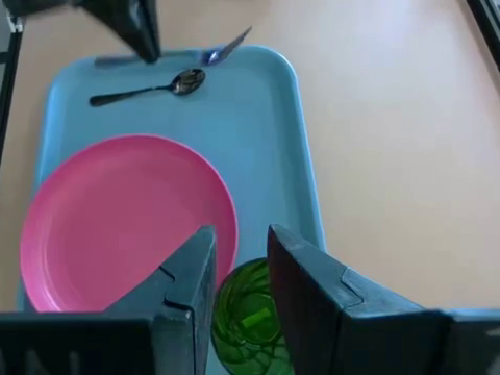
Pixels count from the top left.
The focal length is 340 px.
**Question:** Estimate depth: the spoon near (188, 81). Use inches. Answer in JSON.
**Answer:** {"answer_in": 19}

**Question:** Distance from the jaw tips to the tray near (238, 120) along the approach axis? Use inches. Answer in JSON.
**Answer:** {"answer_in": 15}

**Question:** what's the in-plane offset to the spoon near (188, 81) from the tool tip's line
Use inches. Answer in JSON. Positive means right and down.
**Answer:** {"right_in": -2, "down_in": -1}

